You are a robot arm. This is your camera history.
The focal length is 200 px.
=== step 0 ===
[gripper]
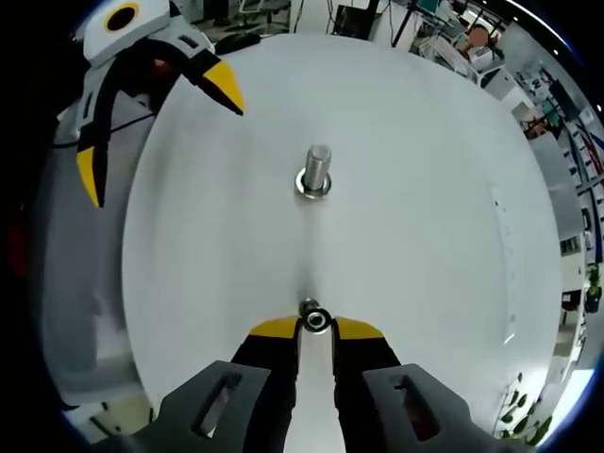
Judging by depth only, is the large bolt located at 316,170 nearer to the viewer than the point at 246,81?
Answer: Yes
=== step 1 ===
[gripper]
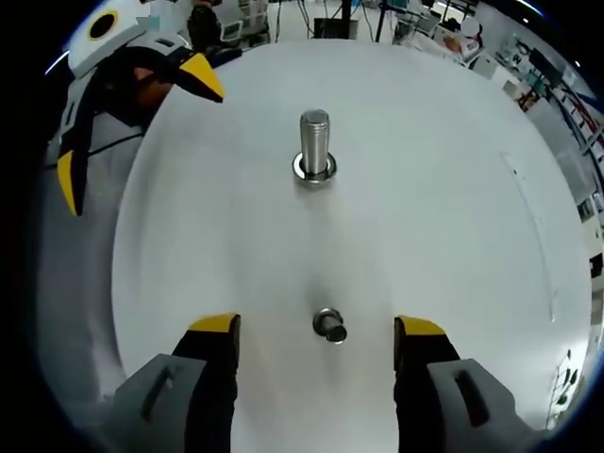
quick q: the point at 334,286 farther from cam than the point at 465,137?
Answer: No
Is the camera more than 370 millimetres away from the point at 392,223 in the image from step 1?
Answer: No
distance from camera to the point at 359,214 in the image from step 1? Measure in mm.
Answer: 158 millimetres
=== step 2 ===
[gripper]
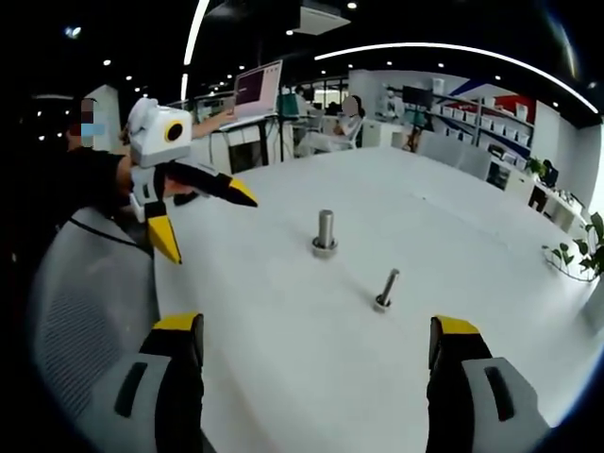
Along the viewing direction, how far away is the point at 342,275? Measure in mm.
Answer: 255 millimetres
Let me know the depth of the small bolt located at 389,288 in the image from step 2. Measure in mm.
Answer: 190 millimetres
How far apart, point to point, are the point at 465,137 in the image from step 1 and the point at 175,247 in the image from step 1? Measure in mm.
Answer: 381 millimetres
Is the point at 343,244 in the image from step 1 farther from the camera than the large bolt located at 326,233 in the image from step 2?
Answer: No
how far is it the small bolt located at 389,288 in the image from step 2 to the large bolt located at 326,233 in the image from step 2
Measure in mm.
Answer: 112 millimetres
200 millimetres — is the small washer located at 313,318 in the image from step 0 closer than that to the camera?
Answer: Yes
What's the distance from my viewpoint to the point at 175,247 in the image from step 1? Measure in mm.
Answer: 151 millimetres
